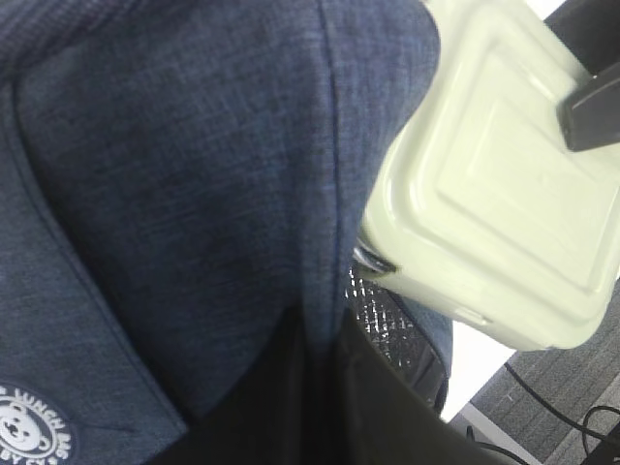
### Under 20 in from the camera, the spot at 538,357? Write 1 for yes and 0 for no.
0

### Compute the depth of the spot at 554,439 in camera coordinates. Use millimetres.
1228 mm

